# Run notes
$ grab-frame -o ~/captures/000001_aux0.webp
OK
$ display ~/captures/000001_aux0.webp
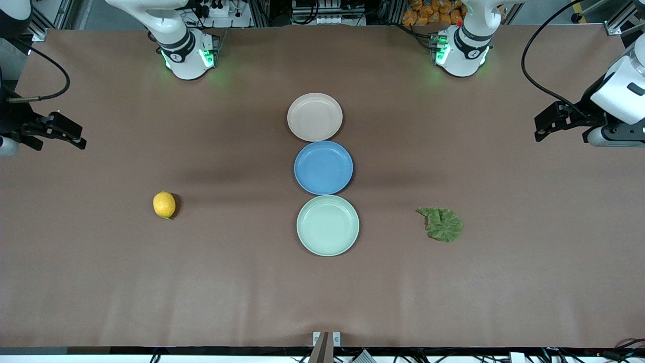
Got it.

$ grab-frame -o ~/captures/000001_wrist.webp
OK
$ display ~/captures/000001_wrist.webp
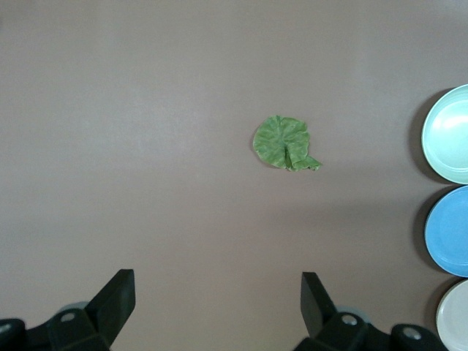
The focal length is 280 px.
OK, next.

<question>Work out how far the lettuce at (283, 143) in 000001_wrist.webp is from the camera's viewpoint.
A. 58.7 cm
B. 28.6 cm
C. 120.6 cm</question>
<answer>A</answer>
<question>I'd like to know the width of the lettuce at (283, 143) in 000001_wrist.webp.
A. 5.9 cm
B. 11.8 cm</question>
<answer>B</answer>
